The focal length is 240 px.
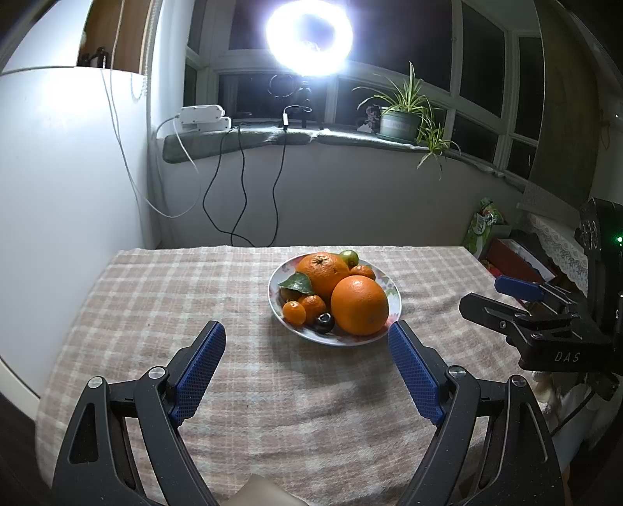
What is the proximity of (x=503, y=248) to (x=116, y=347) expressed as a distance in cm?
113.3

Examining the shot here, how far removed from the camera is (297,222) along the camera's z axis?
2.400 ft

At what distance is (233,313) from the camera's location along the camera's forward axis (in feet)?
0.994

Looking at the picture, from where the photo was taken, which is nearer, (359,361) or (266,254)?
(359,361)

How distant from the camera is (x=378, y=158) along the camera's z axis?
0.652 metres

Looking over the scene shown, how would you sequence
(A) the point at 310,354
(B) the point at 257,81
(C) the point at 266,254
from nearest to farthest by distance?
1. (A) the point at 310,354
2. (C) the point at 266,254
3. (B) the point at 257,81

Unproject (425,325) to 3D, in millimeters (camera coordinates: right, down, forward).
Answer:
(171, 97, 306)

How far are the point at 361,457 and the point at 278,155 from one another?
64.8 centimetres

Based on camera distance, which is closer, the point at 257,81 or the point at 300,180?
the point at 300,180

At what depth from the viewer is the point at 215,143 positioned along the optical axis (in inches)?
21.56

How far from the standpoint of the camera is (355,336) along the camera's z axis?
0.835 feet

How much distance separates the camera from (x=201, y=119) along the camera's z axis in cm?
52.9

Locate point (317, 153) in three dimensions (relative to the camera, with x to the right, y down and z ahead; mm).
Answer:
(30, -291, 620)

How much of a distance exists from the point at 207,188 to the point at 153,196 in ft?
0.683

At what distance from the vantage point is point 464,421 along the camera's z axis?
4.7 centimetres

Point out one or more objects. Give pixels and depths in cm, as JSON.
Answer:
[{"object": "floral plate", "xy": [393, 290], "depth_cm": 31.9}, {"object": "dark plum", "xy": [324, 322], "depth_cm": 26.0}, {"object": "big orange", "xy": [359, 306], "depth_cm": 23.7}, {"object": "green leaf", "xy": [297, 283], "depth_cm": 29.4}, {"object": "checked tablecloth", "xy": [155, 295], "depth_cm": 30.7}, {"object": "green fruit", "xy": [349, 256], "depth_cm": 34.8}]

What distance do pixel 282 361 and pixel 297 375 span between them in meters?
0.026

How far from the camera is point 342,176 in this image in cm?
66.9
